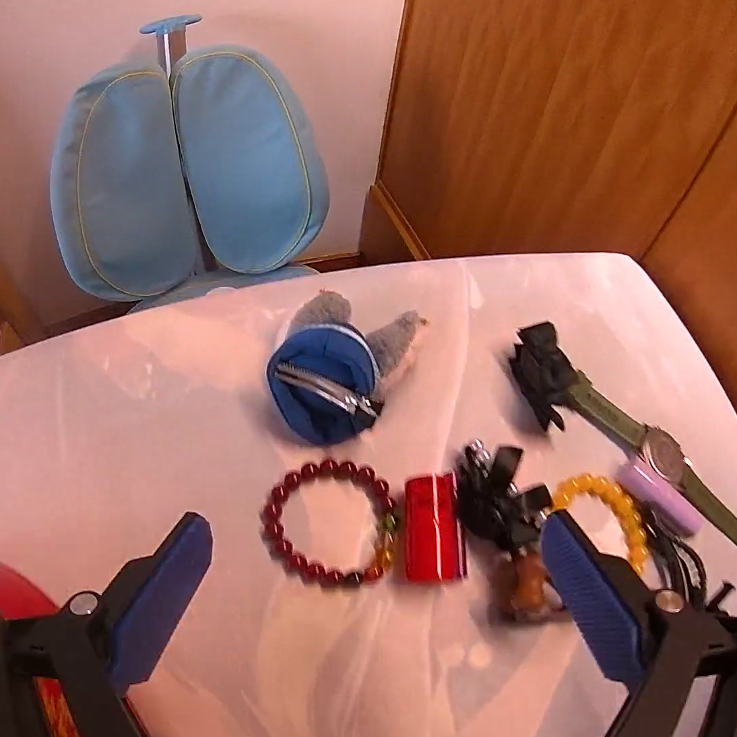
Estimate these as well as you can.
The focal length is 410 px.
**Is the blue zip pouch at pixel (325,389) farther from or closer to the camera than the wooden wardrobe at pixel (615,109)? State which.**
closer

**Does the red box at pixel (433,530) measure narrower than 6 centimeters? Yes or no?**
yes

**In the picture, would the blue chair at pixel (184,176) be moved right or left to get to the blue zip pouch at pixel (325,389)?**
right

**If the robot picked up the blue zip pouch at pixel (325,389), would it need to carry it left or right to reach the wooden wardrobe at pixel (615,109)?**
right

